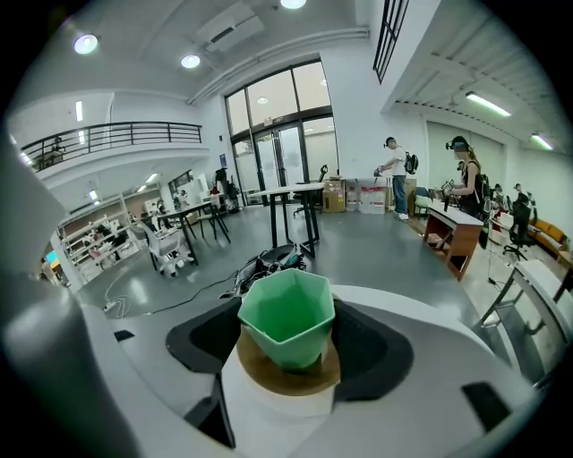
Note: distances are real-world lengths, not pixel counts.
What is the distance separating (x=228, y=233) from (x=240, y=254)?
3.418ft

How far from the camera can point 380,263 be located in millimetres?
1219

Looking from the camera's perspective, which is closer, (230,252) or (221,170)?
(230,252)

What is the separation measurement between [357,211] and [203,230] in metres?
3.73

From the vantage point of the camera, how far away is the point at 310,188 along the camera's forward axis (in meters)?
1.07

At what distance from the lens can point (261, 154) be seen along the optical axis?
398.5 cm

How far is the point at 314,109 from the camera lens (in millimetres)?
2857

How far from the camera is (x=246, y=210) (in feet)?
14.63

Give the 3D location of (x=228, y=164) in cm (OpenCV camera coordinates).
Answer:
(-199.6, -239.9, 416.2)

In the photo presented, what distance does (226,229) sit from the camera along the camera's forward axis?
276.7 cm

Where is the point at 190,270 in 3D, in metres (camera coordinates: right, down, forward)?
(-1.281, 0.493, 1.546)

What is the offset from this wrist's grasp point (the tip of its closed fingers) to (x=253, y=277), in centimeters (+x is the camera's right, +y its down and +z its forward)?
(-28.9, 34.7, 106.6)

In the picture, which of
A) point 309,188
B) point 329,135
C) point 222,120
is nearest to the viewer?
point 309,188

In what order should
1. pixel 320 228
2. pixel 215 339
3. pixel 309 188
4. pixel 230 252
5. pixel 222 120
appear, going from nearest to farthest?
1. pixel 215 339
2. pixel 309 188
3. pixel 230 252
4. pixel 320 228
5. pixel 222 120

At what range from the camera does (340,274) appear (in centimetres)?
118.7

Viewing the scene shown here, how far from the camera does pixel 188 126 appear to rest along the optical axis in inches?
133.63

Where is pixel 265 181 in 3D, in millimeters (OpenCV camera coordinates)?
(-710, -1757, 4330)

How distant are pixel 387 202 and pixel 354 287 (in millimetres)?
3471

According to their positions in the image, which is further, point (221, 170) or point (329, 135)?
point (221, 170)

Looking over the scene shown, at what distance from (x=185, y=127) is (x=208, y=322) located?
19.839 ft

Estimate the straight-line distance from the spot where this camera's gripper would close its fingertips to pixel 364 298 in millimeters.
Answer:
167

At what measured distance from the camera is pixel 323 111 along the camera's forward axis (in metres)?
2.81

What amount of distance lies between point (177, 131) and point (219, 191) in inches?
104.73

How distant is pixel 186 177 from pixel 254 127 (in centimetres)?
397.2

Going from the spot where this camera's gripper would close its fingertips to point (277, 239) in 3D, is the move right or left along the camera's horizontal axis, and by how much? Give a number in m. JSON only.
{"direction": "left", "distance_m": 0.127}

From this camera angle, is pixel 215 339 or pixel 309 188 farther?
pixel 309 188

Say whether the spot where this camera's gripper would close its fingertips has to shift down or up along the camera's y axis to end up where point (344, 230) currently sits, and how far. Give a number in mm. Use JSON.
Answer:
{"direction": "up", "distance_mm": 104}
